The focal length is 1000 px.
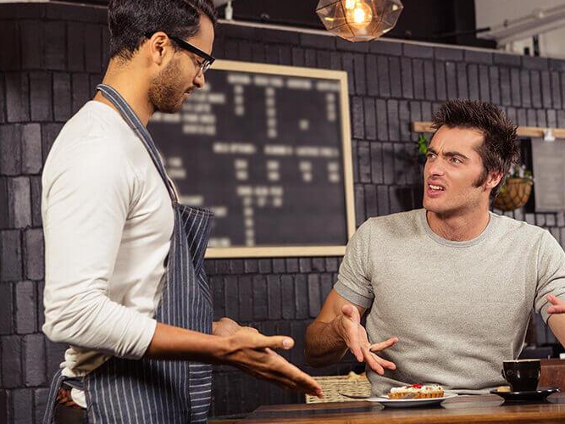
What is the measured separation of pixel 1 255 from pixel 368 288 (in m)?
2.99

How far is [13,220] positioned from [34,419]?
3.44ft

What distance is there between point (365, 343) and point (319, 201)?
3.81 m

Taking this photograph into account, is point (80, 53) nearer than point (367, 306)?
No

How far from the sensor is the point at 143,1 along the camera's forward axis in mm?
2006

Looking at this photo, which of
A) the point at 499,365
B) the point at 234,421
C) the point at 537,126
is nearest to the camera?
the point at 499,365

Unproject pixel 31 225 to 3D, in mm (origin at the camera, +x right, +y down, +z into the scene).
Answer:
(-1335, 70, 5353)

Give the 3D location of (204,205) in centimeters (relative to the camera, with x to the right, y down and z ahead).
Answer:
(-45, -4, 579)

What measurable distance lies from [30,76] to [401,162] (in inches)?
96.9

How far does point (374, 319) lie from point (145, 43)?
1225 mm

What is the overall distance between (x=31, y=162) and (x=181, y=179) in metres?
0.84

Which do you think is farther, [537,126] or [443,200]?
[537,126]

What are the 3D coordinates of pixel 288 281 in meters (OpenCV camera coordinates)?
(0.04, 0.42, 6.08)

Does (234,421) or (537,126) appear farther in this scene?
(537,126)

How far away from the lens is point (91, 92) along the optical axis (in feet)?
17.9

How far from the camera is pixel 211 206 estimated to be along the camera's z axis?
228 inches

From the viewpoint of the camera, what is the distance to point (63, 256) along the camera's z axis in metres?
1.74

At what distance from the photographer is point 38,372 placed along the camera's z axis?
208 inches

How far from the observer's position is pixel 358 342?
238 centimetres

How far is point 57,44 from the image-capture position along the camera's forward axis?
17.8 ft

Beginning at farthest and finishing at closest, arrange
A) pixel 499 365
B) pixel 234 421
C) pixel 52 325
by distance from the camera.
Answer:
pixel 234 421 > pixel 499 365 > pixel 52 325

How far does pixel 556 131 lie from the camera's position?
724 cm

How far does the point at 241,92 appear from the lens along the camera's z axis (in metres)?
5.95
